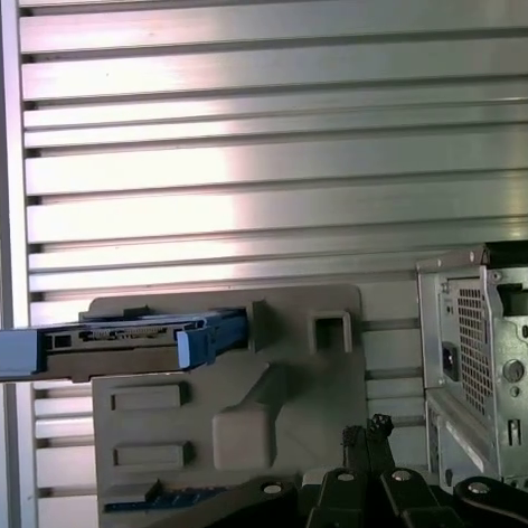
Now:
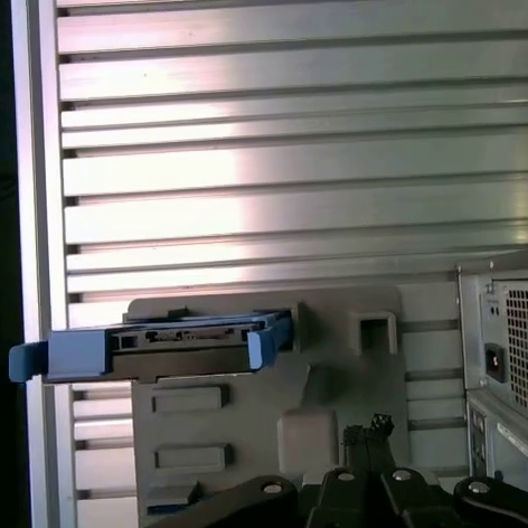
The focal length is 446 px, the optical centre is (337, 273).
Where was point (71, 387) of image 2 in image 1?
[32, 385]
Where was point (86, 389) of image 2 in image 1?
[49, 388]
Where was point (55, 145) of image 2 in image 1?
[17, 145]
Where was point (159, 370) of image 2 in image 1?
[92, 369]
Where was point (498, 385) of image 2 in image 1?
[453, 384]
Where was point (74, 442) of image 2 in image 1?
[35, 440]
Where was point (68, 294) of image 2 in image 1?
[31, 293]
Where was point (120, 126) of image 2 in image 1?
[83, 126]
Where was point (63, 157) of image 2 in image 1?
[25, 156]
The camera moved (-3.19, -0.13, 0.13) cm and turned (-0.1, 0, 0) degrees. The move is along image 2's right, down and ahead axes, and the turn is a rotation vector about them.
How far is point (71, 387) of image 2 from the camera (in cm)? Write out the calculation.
Match in image 1: (32, 385)
Lens distortion: small
Without the rotation = (32, 385) rotated by (0.1, 0, 0) degrees = (32, 384)
Shift in x = 32 − 71 = -39 px
Pixels from centre = 32 − 337 = -305 px
Depth = (focal length × move right − pixels from centre × move ahead) ÷ shift = (446 × (-3.19) − (-305) × 0.13) ÷ (-39) = (-1422.74 − (-39.65)) ÷ (-39) = -1383.09 ÷ (-39) = 35.5 cm
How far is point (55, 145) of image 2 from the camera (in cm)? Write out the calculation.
Match in image 1: (17, 145)
Lens distortion: small
Without the rotation = (17, 145) rotated by (0.1, 0, 0) degrees = (17, 144)
Shift in x = 17 − 55 = -38 px
Pixels from centre = 17 − 337 = -320 px
Depth = (focal length × move right − pixels from centre × move ahead) ÷ shift = (446 × (-3.19) − (-320) × 0.13) ÷ (-38) = (-1422.74 − (-41.6)) ÷ (-38) = -1381.14 ÷ (-38) = 36.3 cm
